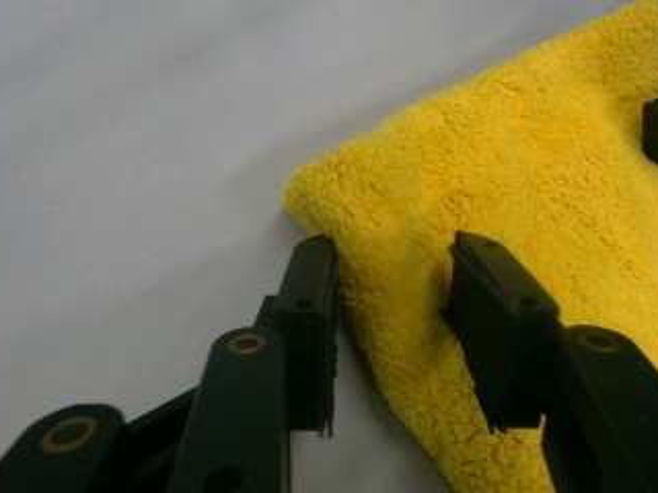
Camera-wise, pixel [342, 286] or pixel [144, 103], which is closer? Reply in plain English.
Measured from the camera, the closer of pixel [342, 286] and pixel [144, 103] is pixel [342, 286].
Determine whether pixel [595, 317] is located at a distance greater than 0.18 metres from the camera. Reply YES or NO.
NO
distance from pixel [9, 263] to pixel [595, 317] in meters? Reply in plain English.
The distance of pixel [9, 263] from pixel [595, 317] is about 0.135 metres.
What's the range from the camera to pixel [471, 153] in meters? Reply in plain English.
The camera sees pixel [471, 153] at a depth of 0.111 metres.
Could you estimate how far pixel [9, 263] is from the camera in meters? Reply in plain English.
The depth of pixel [9, 263] is 0.099 metres.
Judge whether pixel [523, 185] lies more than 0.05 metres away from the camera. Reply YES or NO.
YES
